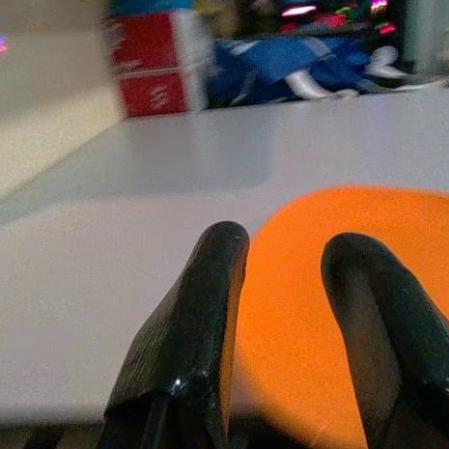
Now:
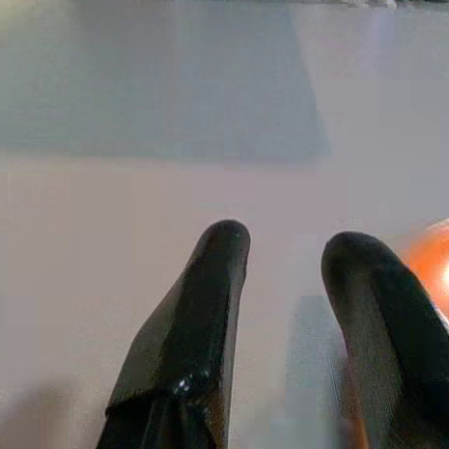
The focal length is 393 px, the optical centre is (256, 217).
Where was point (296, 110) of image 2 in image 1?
[258, 160]
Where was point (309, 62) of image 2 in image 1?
[277, 135]
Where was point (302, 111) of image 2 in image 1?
[262, 160]
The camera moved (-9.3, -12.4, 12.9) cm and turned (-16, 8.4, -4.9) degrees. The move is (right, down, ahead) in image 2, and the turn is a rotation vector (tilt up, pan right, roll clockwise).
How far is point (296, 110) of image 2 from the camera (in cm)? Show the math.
Match in image 1: (258, 160)
Lens distortion: small
Corrected for the turn = (258, 160) rotated by (16, -8.4, 4.9) degrees = (208, 37)
Shift in x = 208 - 296 = -88 px
Pixels from centre = 208 - 256 = -48 px
Depth = (focal length × move right - pixels from centre × move ahead) / shift = (393 × (-9.3) - (-48) × 12.9) / (-88) = (-3654.9 - (-619.2)) / (-88) = -3035.7 / (-88) = 34.5 cm
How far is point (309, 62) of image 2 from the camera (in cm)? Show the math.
Match in image 1: (277, 135)
Lens distortion: small
Corrected for the turn = (277, 135) rotated by (16, -8.4, 4.9) degrees = (231, 9)
Shift in x = 231 - 309 = -78 px
Pixels from centre = 231 - 256 = -25 px
Depth = (focal length × move right - pixels from centre × move ahead) / shift = (393 × (-9.3) - (-25) × 12.9) / (-78) = (-3654.9 - (-322.5)) / (-78) = -3332.4 / (-78) = 42.7 cm
